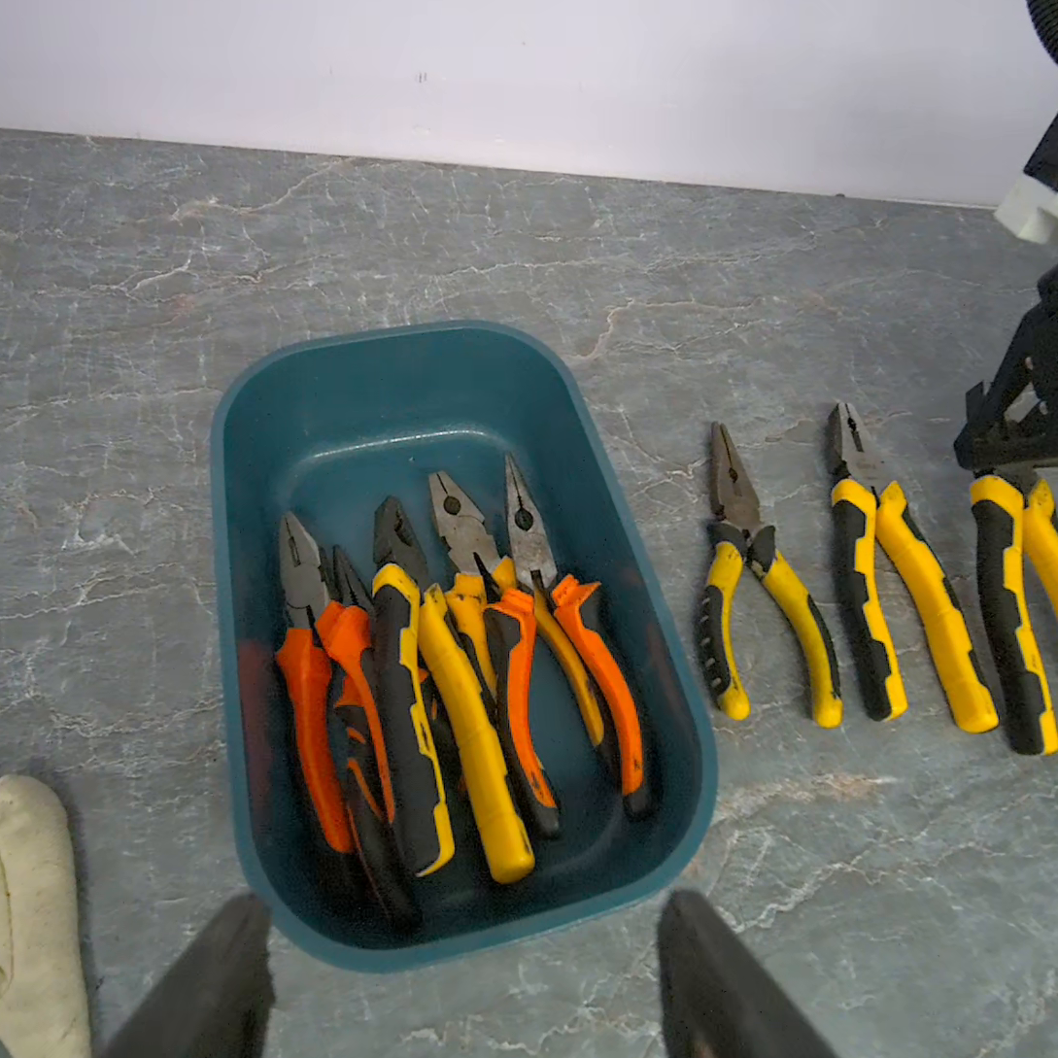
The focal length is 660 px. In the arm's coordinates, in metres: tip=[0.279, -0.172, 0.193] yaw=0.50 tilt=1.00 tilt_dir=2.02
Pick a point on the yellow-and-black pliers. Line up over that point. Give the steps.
Yellow-and-black pliers: pixel (1015, 508)
Where the gripper would land: (421, 951)
Gap right in the picture ~ 0.282 m
Gap up in the picture ~ 0.172 m
Picture right, in the arm's axes = (cos(yaw), sin(yaw)) = (cos(0.50), sin(0.50)) = (0.878, 0.479)
Picture up, in the arm's axes = (-sin(yaw), cos(yaw)) = (-0.479, 0.878)
Move = gap right * picture right + gap up * picture up = 0.282 * (0.878, 0.479) + 0.172 * (-0.479, 0.878) = (0.165, 0.286) m
Target = tip + move = (0.279, -0.172) + (0.165, 0.286) = (0.444, 0.114) m
Distance to move = sqrt(0.165**2 + 0.286**2) = 0.330 m
Lined up already (within 0.02 m)? 0.330 >= 0.02, so no
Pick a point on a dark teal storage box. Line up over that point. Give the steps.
Dark teal storage box: pixel (348, 415)
Where the gripper would land: (421, 951)
Gap right in the picture ~ -0.040 m
Gap up in the picture ~ 0.228 m
Picture right, in the arm's axes = (cos(yaw), sin(yaw)) = (cos(0.50), sin(0.50)) = (0.878, 0.479)
Picture up, in the arm's axes = (-sin(yaw), cos(yaw)) = (-0.479, 0.878)
Move = gap right * picture right + gap up * picture up = -0.040 * (0.878, 0.479) + 0.228 * (-0.479, 0.878) = (-0.144, 0.181) m
Target = tip + move = (0.279, -0.172) + (-0.144, 0.181) = (0.135, 0.009) m
Distance to move = sqrt((-0.144)**2 + 0.181**2) = 0.231 m
Lined up already (within 0.02 m)? 0.231 >= 0.02, so no
